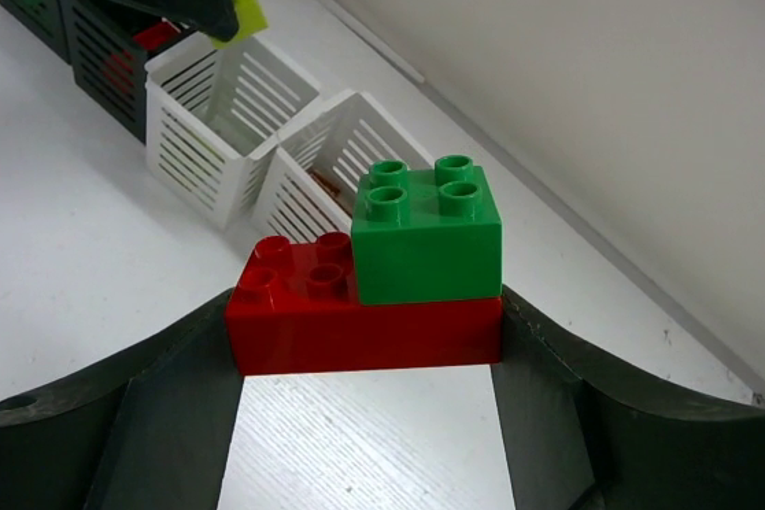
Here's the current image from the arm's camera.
Q1. To pick up the green brick located at (429, 232), how wide is it across? Reply in plain English.
A1. The estimated width of the green brick located at (429, 232) is 3.1 cm.

Q2. Of the red brick located at (358, 321) and the black baskets, which has the smaller depth? Reply in plain English.
A2. Measured from the camera, the closer of the red brick located at (358, 321) and the black baskets is the red brick.

